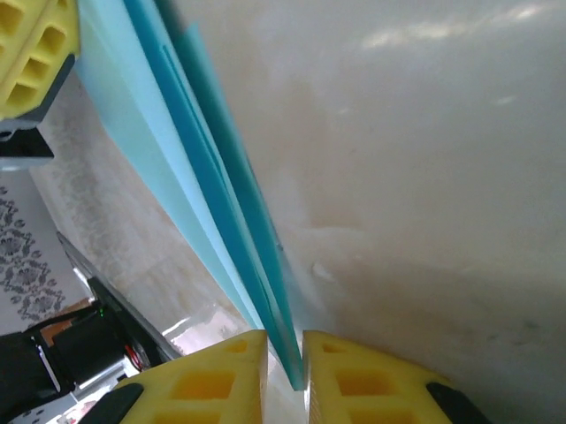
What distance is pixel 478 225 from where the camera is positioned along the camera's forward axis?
0.051 meters

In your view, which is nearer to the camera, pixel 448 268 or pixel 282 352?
pixel 448 268

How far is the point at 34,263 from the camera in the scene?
1.932 feet

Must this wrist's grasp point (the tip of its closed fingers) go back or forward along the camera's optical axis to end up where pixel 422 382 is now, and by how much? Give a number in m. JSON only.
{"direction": "back", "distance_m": 0.029}

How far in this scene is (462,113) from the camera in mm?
46

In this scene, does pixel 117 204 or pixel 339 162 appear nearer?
pixel 339 162

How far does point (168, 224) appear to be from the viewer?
15.0 centimetres

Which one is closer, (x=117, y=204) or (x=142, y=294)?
(x=117, y=204)

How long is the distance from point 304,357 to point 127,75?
96 millimetres

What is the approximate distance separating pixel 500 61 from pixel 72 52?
0.147 metres

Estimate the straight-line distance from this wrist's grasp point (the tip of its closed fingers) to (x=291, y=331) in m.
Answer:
0.004

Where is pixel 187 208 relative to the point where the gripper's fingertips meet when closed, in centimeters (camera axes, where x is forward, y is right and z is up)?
(2.7, -3.4, 3.8)

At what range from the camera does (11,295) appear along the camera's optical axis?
0.575 meters

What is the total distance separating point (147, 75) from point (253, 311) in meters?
0.070

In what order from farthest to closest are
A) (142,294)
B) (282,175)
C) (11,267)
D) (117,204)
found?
(11,267) → (142,294) → (117,204) → (282,175)

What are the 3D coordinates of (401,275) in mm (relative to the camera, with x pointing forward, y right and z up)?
(66, 22, -11)

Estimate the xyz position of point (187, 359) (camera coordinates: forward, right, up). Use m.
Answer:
(0.073, -0.020, -0.030)

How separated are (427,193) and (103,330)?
39.6 centimetres

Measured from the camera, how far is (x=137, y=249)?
213 mm

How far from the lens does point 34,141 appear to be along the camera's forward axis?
0.545ft

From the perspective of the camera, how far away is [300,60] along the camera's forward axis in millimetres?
62

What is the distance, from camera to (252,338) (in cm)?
8.3

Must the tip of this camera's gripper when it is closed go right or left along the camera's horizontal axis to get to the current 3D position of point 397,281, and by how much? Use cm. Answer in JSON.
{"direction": "right", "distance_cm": 2.1}

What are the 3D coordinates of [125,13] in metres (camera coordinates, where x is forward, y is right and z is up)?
(0.085, -0.039, 0.050)

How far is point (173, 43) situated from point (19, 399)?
34.9cm

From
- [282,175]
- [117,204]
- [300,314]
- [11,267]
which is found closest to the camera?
[282,175]

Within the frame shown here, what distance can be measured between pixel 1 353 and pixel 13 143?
0.261 metres
